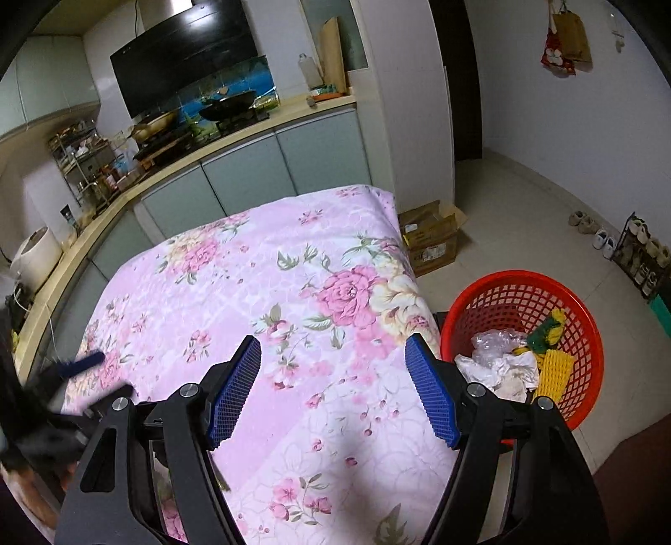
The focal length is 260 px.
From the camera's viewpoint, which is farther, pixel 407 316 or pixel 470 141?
pixel 470 141

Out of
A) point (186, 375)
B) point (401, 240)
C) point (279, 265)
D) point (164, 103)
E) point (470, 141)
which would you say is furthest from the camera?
point (470, 141)

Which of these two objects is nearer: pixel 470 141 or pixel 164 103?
pixel 164 103

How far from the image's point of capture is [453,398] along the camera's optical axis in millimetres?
71

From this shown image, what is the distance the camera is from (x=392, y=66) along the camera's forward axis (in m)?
0.678

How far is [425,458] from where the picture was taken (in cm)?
15.0

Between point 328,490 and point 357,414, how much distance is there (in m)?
0.071

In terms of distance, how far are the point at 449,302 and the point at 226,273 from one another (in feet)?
3.068

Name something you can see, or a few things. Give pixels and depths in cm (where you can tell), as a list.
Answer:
- black wok (229, 103): 95.8 cm
- pink floral cloth (260, 302): 31.3 cm
- tiled floor (524, 210): 129.8 cm
- open cardboard box (432, 235): 103.3 cm
- beige kitchen counter (235, 138): 95.8 cm
- black range hood (185, 55)

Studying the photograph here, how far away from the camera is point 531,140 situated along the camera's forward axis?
1.332 m

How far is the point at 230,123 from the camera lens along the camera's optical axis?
1.114m

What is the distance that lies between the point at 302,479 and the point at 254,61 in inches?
70.14

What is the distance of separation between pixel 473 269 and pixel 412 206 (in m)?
0.423

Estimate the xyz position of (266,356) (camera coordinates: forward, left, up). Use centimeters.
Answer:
(25.7, 7.0, -8.5)

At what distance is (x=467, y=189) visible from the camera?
5.186ft

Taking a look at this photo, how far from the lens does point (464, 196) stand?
1533 millimetres

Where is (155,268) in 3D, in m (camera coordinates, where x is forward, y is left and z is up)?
(0.440, 0.365, 0.015)

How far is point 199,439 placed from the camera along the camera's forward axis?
0.056 meters
